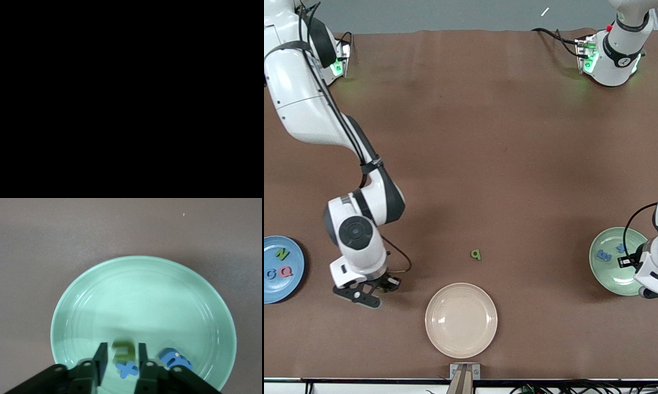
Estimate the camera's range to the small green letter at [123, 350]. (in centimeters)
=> 19.3 cm
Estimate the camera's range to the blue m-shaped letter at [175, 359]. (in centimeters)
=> 18.8 cm
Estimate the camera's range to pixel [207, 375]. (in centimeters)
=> 18.1 cm
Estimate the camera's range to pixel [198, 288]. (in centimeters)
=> 15.6 cm
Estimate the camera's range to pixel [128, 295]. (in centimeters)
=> 18.0 cm
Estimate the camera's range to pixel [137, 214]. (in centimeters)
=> 16.6 cm
